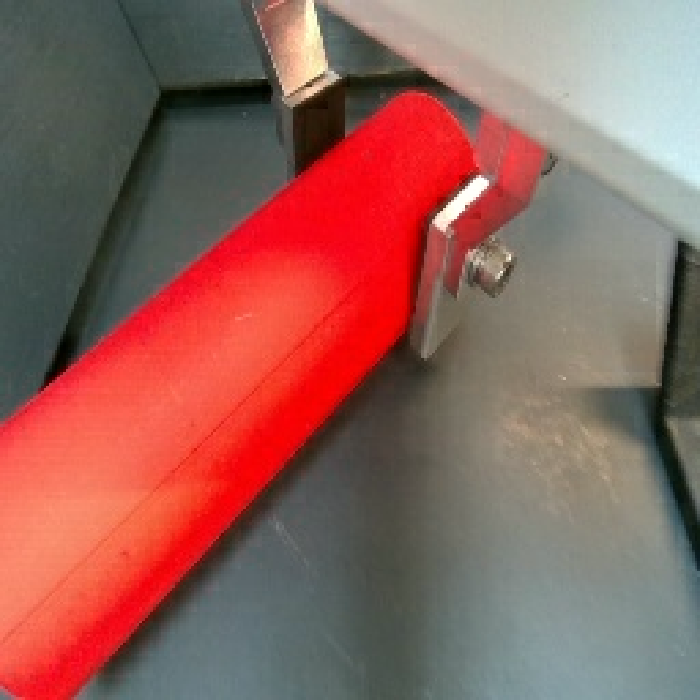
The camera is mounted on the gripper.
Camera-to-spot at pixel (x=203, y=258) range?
12.5 centimetres
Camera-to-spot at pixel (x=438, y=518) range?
12.7 centimetres
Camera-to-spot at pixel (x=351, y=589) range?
12.0 centimetres
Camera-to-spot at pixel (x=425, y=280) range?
12.4 centimetres
